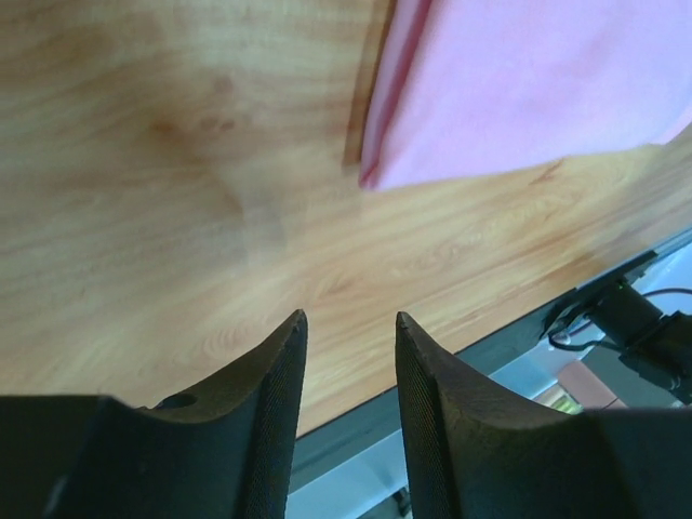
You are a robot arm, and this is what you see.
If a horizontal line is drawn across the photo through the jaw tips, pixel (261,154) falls above it.
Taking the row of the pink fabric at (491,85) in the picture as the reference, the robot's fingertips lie below it.
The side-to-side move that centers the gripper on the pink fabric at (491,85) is 44 mm right.
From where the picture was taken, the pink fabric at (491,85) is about 131 mm away.
